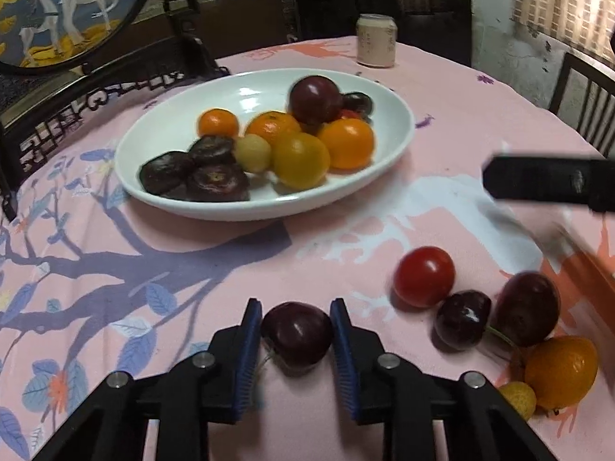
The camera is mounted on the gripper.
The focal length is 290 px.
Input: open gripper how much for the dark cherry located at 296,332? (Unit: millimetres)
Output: It measures about 28 mm.
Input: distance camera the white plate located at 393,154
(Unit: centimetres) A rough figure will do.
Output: Looks like 17 cm.
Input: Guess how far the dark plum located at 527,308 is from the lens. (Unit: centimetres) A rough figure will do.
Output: It's roughly 10 cm from the lens.
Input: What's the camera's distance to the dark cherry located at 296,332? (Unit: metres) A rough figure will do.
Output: Somewhere near 0.11 m.
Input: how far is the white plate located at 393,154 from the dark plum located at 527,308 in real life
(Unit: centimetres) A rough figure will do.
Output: roughly 12 cm
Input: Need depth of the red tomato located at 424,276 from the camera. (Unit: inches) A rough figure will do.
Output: The red tomato located at 424,276 sits about 5 in away.
